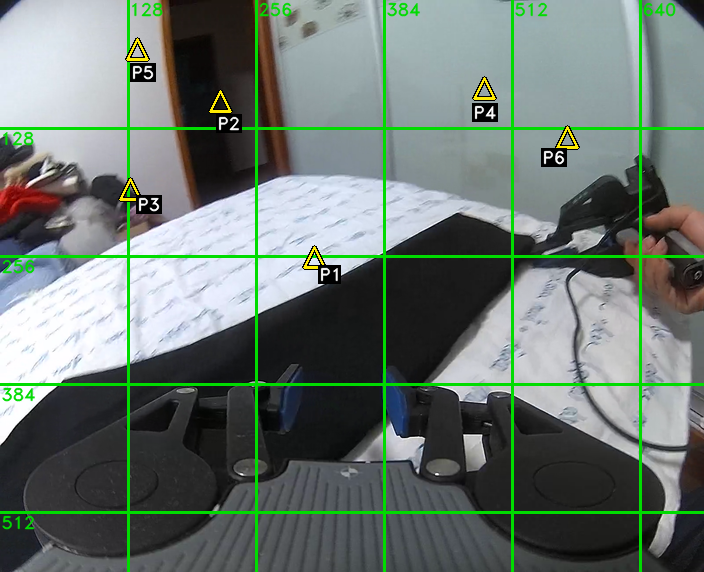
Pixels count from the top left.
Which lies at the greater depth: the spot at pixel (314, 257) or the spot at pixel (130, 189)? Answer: the spot at pixel (130, 189)
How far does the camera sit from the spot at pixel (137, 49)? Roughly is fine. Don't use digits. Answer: one thousand five hundred thirty-three millimetres
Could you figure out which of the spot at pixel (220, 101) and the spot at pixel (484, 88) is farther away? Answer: the spot at pixel (220, 101)
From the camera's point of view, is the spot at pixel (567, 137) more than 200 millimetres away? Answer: yes
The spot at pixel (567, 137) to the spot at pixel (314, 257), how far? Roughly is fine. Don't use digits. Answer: five hundred eighty-seven millimetres
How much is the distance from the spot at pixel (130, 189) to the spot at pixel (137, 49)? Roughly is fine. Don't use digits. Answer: one thousand one hundred thirty-six millimetres
